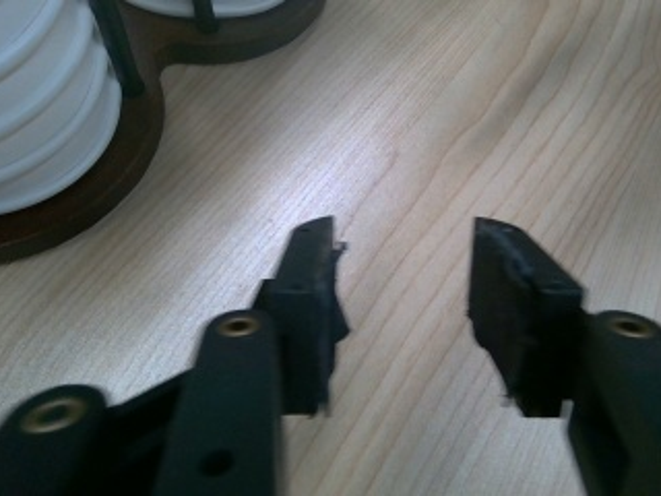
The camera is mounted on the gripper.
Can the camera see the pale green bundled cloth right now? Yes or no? no
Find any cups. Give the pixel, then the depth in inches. (3, 102), 4 in
